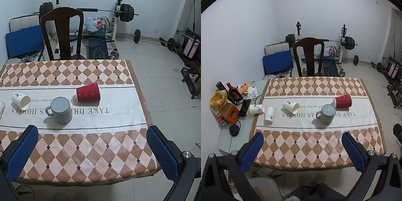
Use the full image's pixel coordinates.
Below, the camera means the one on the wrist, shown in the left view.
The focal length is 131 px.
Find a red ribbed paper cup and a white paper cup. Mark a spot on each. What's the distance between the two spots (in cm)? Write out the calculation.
Red ribbed paper cup: at (88, 92), depth: about 57.6 cm
White paper cup: at (20, 99), depth: about 52.4 cm
Offset across the image: about 30.5 cm
Depth offset = 57.6 - 52.4 = 5.2 cm
Total distance = sqrt(offset across the image^2 + depth offset^2) = sqrt(30.5^2 + 5.2^2) = 30.9 cm
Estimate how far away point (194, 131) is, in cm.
124.5
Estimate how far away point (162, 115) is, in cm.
139.4
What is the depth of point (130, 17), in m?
1.773
